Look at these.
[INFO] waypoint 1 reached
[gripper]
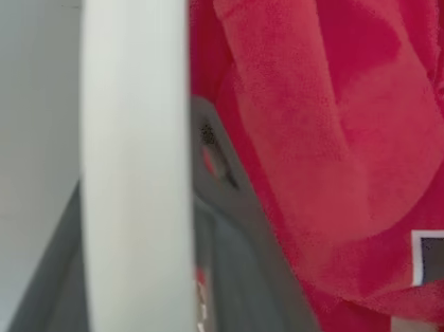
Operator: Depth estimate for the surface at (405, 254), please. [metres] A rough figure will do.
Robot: 0.17 m
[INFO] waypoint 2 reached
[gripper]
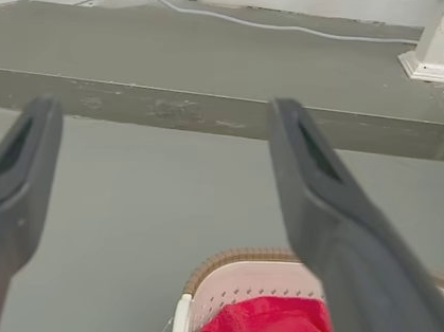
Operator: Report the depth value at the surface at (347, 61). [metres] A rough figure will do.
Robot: 0.94 m
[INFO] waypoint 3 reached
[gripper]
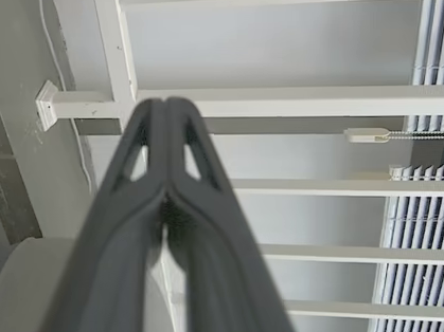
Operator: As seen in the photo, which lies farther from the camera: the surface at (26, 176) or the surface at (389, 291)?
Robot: The surface at (389, 291)
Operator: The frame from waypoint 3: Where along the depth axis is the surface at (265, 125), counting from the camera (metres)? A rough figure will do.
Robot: 1.17 m
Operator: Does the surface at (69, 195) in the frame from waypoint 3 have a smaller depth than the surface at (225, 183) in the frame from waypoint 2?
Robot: No
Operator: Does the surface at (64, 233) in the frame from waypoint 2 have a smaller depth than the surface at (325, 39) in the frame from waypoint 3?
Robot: Yes
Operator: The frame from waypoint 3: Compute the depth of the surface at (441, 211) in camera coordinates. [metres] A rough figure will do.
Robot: 1.14 m
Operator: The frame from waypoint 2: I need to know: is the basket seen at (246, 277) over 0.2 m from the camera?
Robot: Yes
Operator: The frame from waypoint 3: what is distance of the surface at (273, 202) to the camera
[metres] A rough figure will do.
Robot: 1.23 m
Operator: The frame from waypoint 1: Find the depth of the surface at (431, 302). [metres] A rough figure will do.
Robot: 0.19 m
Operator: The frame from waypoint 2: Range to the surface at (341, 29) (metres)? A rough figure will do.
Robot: 1.03 m
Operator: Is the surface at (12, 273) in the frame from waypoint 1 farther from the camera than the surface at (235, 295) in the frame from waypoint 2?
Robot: No
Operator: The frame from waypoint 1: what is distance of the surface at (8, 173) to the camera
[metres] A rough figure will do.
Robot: 0.22 m
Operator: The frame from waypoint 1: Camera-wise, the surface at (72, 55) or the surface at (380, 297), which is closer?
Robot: The surface at (380, 297)
